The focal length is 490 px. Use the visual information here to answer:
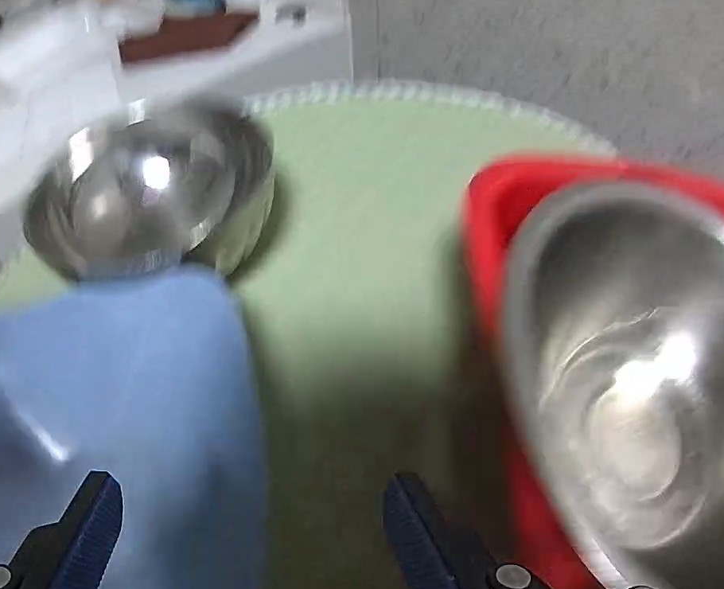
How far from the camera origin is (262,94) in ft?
2.097

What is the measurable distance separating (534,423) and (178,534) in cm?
12.7

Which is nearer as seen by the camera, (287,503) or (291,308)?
(287,503)

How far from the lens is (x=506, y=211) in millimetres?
211

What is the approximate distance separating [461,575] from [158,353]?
15.1 centimetres

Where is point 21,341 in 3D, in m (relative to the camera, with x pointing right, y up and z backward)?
(-0.155, -0.018, -0.186)

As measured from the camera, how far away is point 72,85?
598 millimetres

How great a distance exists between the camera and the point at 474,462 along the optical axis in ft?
0.700

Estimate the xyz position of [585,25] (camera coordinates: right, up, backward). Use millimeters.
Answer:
(259, 292, -437)

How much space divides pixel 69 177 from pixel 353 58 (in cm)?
59.5

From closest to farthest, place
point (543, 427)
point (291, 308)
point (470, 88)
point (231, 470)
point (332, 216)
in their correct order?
point (543, 427), point (231, 470), point (291, 308), point (332, 216), point (470, 88)

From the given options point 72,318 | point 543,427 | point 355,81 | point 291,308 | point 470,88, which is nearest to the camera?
point 543,427

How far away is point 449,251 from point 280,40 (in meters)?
0.510

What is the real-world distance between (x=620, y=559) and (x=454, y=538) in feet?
0.204

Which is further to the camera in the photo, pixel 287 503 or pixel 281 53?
pixel 281 53

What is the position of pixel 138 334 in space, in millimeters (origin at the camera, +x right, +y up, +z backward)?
(-92, -16, -187)

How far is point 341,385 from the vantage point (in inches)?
9.24

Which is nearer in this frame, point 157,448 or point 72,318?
point 157,448

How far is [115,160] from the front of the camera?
25.8cm

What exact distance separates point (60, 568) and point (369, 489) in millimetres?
158

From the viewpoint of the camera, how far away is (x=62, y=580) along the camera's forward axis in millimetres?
60

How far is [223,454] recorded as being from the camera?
163 millimetres

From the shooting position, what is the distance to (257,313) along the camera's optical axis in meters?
0.257
